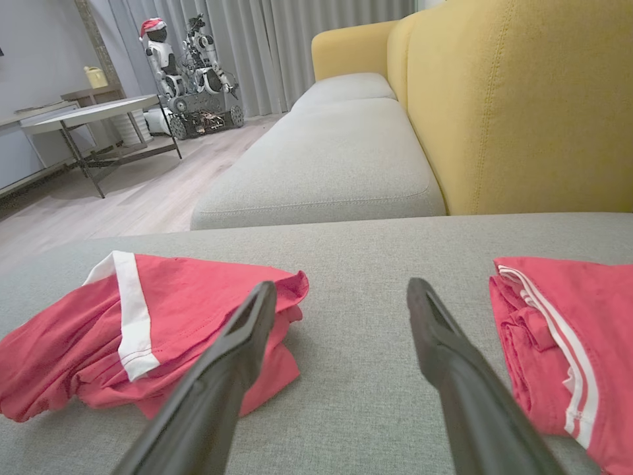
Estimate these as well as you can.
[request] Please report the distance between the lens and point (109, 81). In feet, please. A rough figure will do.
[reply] 10
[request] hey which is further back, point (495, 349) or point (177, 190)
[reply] point (177, 190)
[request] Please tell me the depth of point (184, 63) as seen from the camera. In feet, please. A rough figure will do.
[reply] 11
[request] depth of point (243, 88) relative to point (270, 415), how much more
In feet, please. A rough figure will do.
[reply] 11
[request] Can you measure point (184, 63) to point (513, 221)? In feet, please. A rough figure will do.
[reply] 12
